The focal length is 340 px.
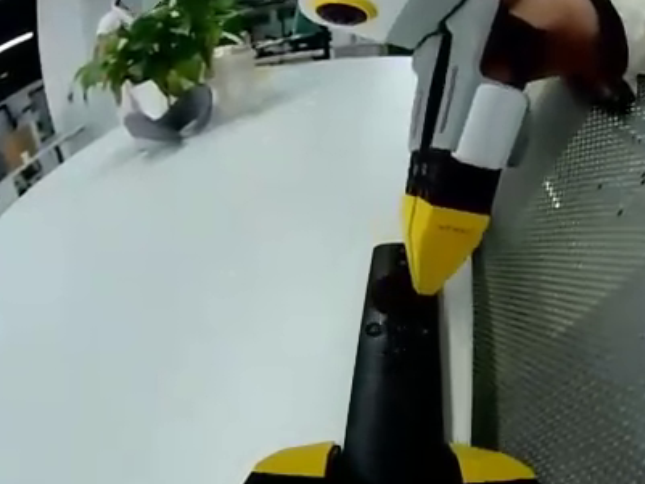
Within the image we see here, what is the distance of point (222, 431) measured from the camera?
5.25 inches

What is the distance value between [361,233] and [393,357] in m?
0.12

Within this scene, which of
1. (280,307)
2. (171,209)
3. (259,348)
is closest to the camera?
(259,348)

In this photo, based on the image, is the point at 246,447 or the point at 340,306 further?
the point at 340,306

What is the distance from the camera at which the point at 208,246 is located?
25.6cm

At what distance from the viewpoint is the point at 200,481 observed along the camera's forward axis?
0.374ft

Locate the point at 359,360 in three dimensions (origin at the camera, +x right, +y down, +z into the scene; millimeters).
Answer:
(15, 51, 138)

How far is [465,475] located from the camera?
71mm

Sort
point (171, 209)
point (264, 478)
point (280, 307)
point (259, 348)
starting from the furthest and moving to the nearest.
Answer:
1. point (171, 209)
2. point (280, 307)
3. point (259, 348)
4. point (264, 478)

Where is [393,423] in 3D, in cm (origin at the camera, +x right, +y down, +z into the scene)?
(2.2, 6.1, 10.0)

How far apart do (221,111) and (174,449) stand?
1.927 ft

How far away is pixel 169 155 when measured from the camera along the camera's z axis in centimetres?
49.3

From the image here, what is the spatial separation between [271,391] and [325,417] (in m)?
0.03

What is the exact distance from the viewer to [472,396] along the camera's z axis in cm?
12.7

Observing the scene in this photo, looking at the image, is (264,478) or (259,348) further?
(259,348)

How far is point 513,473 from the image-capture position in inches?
2.62

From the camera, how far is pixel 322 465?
0.278ft

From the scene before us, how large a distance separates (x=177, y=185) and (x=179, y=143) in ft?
0.68

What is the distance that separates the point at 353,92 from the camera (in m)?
0.65

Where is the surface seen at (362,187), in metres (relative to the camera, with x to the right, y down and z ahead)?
(0.034, -0.048, 0.294)

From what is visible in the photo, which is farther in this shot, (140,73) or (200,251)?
(140,73)

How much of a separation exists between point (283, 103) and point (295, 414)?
61.2 centimetres

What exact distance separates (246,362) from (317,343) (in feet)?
0.13
